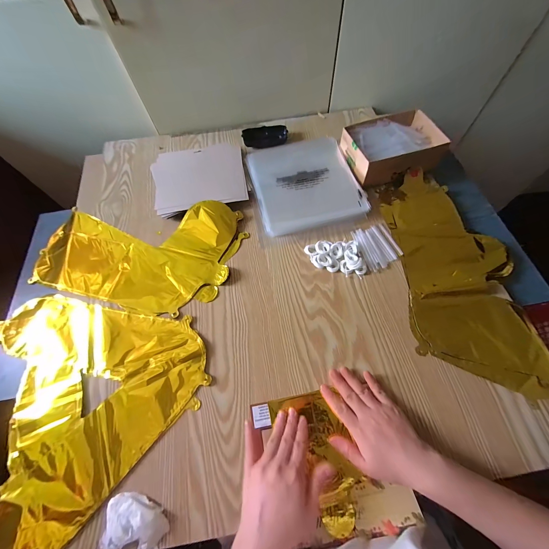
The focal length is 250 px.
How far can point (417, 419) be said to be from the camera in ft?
1.187

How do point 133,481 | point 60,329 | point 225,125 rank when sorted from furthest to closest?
point 225,125 → point 60,329 → point 133,481

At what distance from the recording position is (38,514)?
34.8 centimetres

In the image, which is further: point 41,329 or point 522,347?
point 41,329

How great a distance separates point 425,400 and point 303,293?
0.246 m

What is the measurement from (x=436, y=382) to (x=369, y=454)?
0.154 metres

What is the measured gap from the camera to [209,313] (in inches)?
17.75

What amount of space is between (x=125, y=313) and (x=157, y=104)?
0.515m

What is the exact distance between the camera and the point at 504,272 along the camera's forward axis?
1.494ft

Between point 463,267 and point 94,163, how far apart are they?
87.2 cm

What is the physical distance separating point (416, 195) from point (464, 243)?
137 mm

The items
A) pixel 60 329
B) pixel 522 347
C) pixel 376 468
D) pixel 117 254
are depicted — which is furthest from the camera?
pixel 117 254

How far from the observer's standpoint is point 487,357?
396 mm

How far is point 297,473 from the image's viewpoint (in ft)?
0.975

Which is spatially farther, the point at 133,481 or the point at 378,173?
the point at 378,173

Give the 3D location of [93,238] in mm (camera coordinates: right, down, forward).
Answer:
(-392, -79, 544)

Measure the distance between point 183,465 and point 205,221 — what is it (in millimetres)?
418

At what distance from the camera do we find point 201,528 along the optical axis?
12.71 inches

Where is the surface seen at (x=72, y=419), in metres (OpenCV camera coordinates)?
(-0.311, 0.223, 0.388)

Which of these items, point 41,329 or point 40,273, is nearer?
point 41,329

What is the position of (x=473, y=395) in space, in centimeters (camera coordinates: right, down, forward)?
(29.9, 18.1, 37.4)

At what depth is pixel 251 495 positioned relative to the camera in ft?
0.975

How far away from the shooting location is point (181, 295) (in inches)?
18.21
